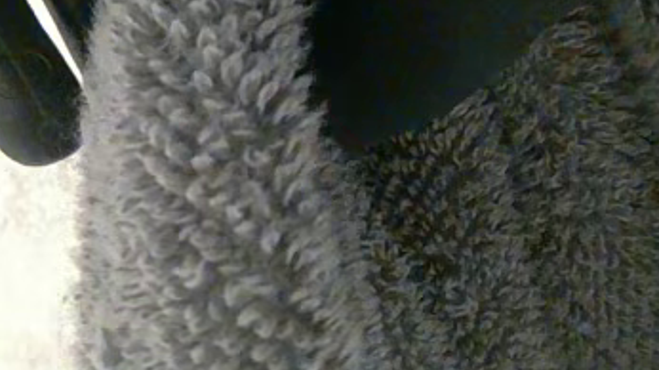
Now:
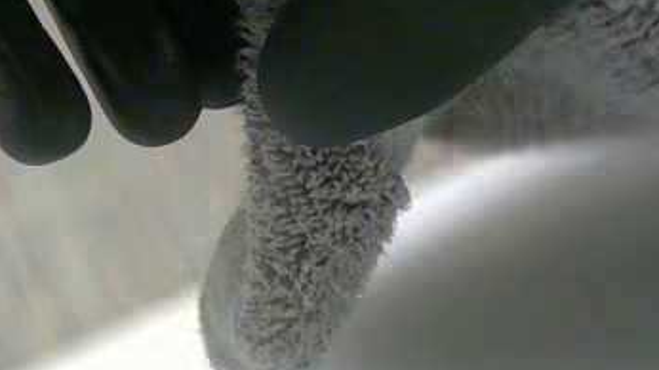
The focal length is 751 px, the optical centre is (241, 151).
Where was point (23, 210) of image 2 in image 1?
out of view
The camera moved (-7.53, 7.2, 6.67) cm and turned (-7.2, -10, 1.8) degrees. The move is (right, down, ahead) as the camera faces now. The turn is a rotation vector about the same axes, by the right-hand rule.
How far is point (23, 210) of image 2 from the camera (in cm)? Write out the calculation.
Same point in image 1: out of view, so can't triangulate
Depth by eye ≈ 63.2 cm
